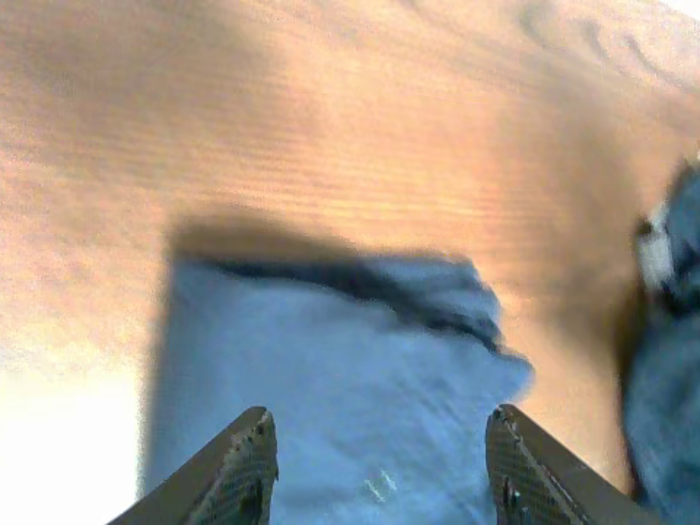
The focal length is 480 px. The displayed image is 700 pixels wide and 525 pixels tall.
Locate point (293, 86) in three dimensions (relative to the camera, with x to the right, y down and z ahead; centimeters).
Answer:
(-3.5, -11.2, 30.4)

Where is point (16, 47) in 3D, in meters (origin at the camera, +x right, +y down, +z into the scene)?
(-0.160, -0.104, 0.238)

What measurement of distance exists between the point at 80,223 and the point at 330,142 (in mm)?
152

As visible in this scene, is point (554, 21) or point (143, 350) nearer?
point (143, 350)

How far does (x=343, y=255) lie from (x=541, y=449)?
24.6 centimetres

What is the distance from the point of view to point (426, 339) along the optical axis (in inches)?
12.57

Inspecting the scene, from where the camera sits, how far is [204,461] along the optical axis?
7.2 cm

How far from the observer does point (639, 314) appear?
467mm

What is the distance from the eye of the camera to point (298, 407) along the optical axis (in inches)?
11.29

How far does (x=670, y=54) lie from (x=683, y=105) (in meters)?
0.061

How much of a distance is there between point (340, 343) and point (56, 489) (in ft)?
0.525

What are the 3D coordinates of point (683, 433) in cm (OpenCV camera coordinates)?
(33.8, 17.4, 45.4)

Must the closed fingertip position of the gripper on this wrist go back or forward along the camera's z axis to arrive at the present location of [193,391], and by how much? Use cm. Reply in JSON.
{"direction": "forward", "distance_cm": 17.2}

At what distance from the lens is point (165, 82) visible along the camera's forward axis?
268 millimetres

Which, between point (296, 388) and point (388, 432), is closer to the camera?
point (296, 388)

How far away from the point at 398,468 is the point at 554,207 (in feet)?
0.853

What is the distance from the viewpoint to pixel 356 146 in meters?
0.322

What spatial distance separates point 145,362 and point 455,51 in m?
0.312

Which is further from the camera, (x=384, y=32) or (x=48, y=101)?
(x=384, y=32)

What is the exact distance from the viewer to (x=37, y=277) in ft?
0.778

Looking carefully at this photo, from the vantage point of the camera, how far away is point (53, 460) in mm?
236

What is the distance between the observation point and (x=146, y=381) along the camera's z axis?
0.256 metres

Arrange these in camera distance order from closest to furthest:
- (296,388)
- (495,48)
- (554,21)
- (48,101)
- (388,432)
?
1. (48,101)
2. (296,388)
3. (388,432)
4. (495,48)
5. (554,21)

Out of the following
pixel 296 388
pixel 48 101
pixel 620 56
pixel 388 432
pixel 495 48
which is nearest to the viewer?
pixel 48 101

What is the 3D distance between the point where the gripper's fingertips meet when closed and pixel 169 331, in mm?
197

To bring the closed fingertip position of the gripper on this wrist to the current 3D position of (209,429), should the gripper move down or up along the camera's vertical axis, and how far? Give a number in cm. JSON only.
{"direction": "down", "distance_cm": 5.9}

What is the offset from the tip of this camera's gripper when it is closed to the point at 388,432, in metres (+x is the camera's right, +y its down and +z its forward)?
(0.020, 0.079, 0.218)
